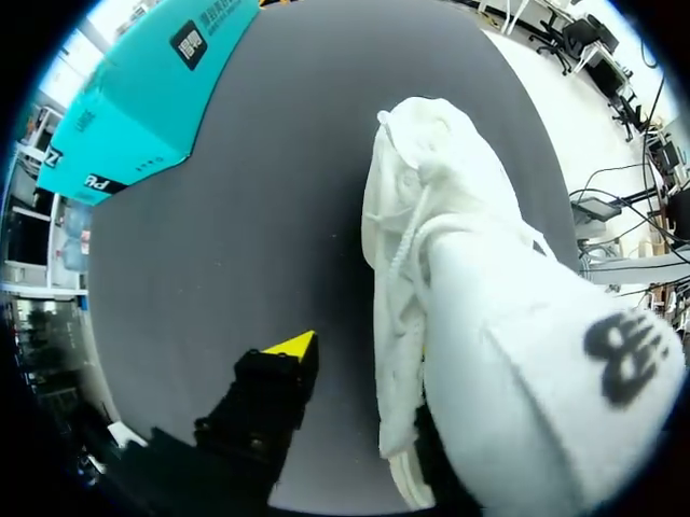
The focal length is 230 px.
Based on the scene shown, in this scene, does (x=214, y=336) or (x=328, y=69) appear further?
(x=328, y=69)

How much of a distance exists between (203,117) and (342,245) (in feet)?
0.732

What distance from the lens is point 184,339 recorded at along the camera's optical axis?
16.2 cm

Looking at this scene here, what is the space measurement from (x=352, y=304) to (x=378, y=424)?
109mm

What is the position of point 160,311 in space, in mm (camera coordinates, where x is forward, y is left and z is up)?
(166, 195, -60)

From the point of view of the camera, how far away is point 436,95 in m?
0.173

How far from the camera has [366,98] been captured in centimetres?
17.5

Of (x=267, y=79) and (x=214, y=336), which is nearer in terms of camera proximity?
(x=214, y=336)

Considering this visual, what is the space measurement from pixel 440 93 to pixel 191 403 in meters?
0.413

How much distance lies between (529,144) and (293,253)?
0.858 feet

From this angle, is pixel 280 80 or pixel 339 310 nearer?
pixel 339 310

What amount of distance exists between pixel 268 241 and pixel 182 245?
0.095 metres

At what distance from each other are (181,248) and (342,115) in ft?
0.628

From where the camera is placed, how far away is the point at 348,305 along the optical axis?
6.25 inches

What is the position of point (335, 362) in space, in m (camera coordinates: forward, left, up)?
(0.155, 0.011, -0.081)

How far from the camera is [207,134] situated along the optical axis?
182mm

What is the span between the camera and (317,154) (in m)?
0.171

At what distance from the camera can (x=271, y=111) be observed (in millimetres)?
180

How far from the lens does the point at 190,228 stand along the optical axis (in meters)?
0.172

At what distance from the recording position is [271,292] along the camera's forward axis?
162 millimetres

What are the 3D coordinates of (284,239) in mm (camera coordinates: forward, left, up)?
(166, 50, 10)
